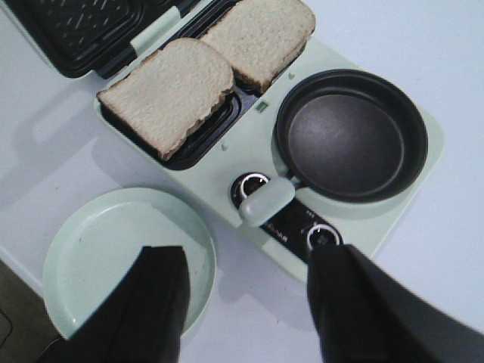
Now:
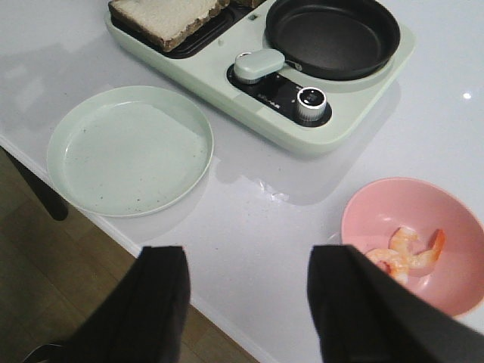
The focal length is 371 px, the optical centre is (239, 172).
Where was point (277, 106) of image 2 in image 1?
[285, 238]
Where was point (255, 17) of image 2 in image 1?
[264, 105]
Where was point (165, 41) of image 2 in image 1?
[162, 154]
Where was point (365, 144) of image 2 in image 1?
[377, 254]
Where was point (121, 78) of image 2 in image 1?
[117, 164]
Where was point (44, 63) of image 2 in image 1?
[33, 144]
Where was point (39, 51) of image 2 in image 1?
[26, 126]
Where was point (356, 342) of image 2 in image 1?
on the gripper
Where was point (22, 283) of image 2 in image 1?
hidden
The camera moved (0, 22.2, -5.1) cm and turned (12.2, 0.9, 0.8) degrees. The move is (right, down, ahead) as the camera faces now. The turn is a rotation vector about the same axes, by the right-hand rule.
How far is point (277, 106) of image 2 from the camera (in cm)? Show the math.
In image 1: (285, 238)
Lens distortion: small
Corrected for the turn = (285, 238) rotated by (-12.2, -0.9, -0.8) degrees = (283, 323)
Parallax in y = 323 - 106 = 217 px
Pixels from centre = 323 - 172 = 151 px
Depth = (focal length * move down - pixels from centre * move ahead) / parallax = (371 * 22.2 - 151 * (-5.1)) / 217 = (8236.2 - (-770.1)) / 217 = 9006.3 / 217 = 41.5 cm
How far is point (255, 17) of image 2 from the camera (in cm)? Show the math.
In image 1: (264, 105)
Lens distortion: small
Corrected for the turn = (264, 105) rotated by (-12.2, -0.9, -0.8) degrees = (257, 184)
Parallax in y = 184 - 17 = 167 px
Pixels from centre = 184 - 172 = 12 px
Depth = (focal length * move down - pixels from centre * move ahead) / parallax = (371 * 22.2 - 12 * (-5.1)) / 167 = (8236.2 - (-61.2)) / 167 = 8297.4 / 167 = 49.7 cm
